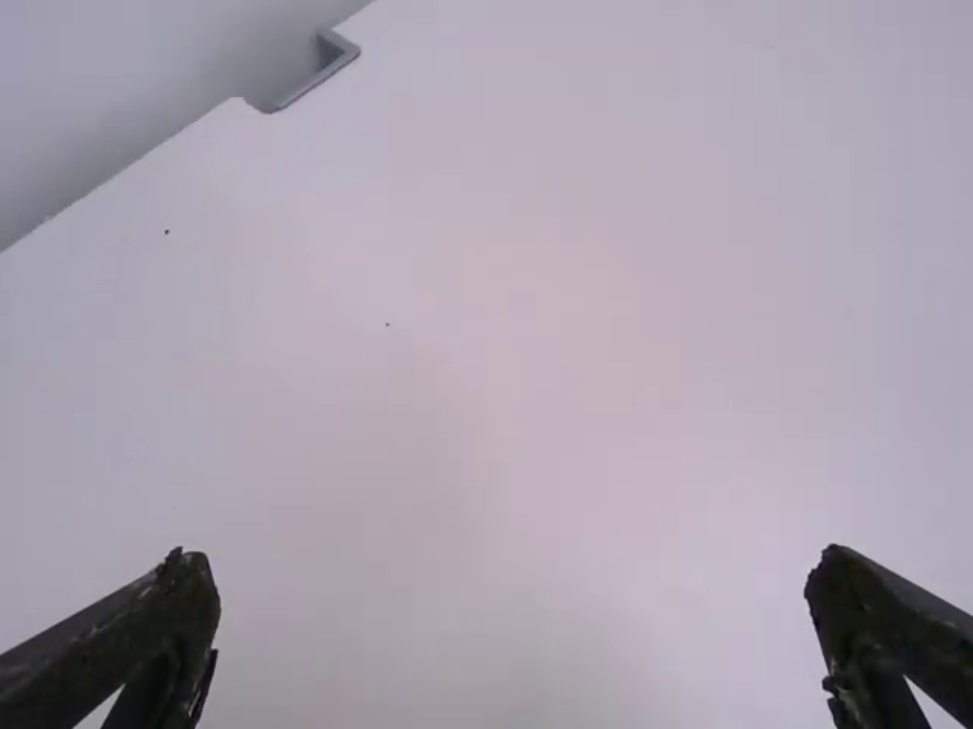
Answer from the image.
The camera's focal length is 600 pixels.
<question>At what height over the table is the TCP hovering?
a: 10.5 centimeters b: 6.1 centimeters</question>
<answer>a</answer>
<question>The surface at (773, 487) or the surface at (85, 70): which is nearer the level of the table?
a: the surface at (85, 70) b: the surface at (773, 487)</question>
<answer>b</answer>
